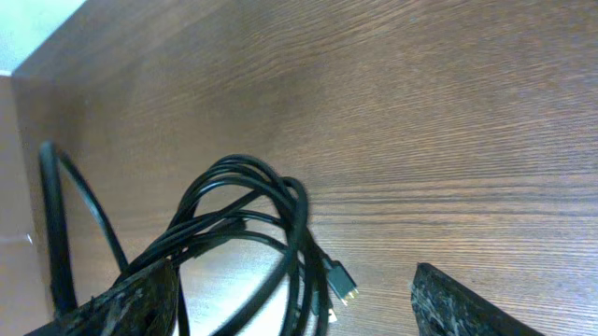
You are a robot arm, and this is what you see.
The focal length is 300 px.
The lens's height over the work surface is 27.4 cm.
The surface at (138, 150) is 0.0 cm above the work surface.
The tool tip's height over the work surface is 19.7 cm.
